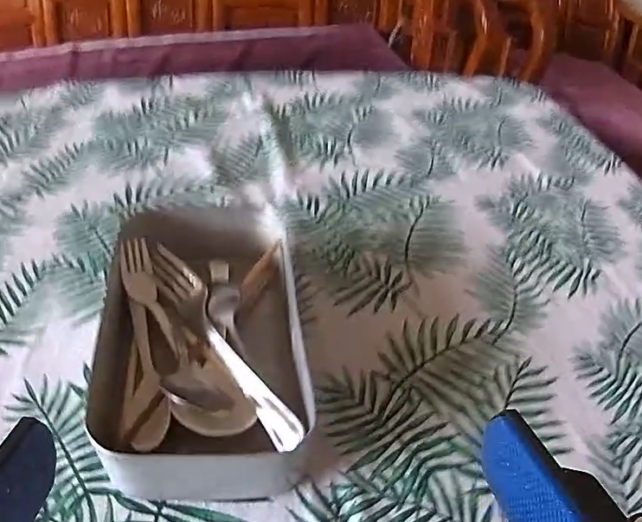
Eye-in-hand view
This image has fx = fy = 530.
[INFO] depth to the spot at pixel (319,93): 27.9 inches
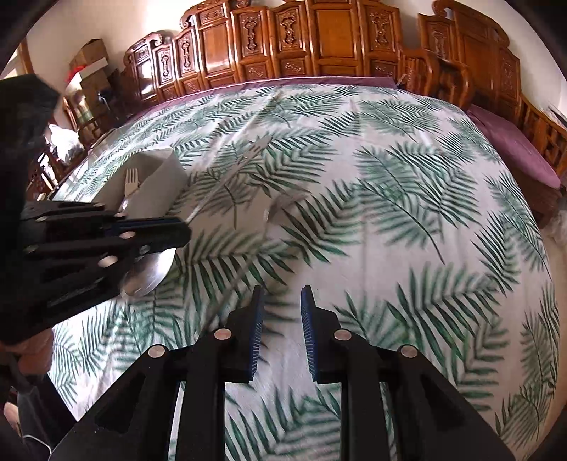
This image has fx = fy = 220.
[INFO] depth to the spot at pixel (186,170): 11.9 inches
